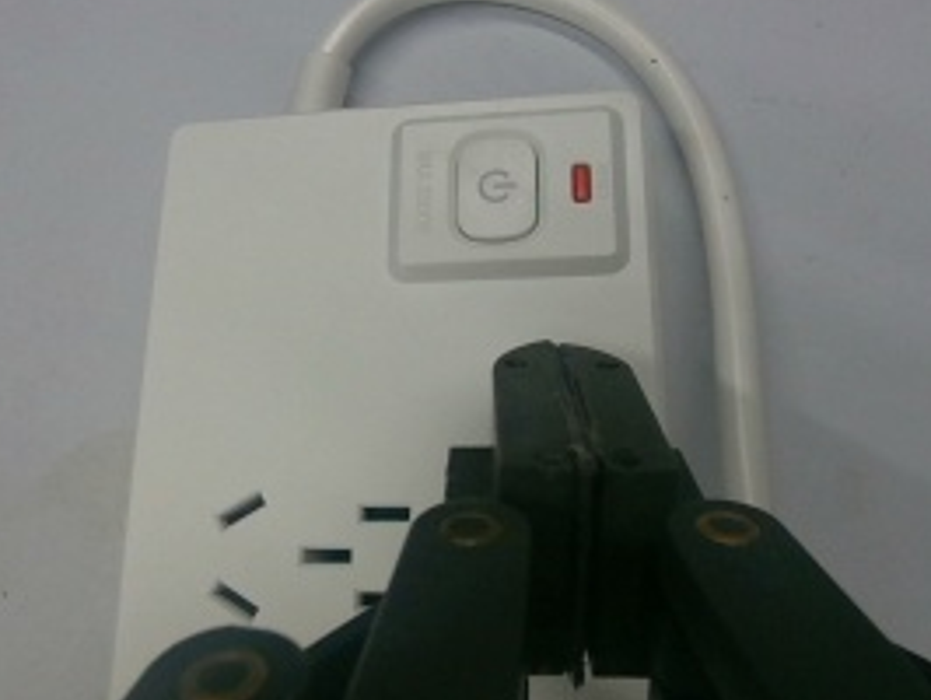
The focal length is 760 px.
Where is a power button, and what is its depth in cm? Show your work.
Pixel: (491, 190)
Endpoints: (456, 187), (537, 187)
Apparent size = 537 - 456 = 81 px
Physical size ≈ 1.3 cm
Distance from the camera = focal length × physical size / apparent size = 760 × 1.3 / 81 = 12.2 cm
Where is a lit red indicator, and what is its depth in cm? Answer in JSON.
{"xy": [582, 176], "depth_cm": 12.3}
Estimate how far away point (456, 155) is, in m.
0.127
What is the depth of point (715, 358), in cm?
12.9
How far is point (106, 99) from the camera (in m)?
0.173
